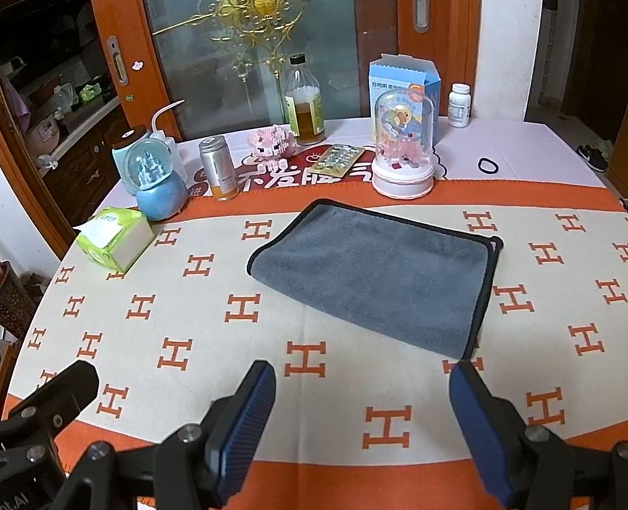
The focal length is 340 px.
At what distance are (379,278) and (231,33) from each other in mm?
706

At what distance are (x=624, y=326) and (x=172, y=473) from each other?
509 millimetres

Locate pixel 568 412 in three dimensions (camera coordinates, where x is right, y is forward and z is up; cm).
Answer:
(26.9, 25.5, -16.8)

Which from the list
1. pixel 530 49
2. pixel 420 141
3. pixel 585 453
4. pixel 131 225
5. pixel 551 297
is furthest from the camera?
pixel 530 49

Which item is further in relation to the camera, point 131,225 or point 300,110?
point 300,110

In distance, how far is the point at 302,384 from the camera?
34.4 cm

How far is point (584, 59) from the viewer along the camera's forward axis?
75.31 inches

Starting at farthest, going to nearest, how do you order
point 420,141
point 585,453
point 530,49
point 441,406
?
point 530,49 > point 420,141 > point 441,406 > point 585,453

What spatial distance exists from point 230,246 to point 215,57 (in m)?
0.559

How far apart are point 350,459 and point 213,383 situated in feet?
0.582

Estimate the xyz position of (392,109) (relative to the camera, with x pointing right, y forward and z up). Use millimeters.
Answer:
(111, 459, 218)

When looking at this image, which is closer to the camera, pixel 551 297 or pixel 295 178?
pixel 551 297

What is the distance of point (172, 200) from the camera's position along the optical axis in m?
0.586

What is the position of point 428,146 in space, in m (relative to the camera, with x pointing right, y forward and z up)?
(0.171, 0.480, 0.170)

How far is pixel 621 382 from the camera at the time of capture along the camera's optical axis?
0.832 feet

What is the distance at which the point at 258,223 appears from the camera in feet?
1.784

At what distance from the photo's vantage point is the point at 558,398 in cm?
26.9

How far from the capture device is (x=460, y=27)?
59.2 cm

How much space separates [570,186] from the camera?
512 millimetres

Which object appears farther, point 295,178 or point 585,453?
point 295,178

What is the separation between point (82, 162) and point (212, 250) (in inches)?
56.40

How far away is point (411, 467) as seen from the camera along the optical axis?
0.262 meters

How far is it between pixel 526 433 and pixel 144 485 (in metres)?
0.108
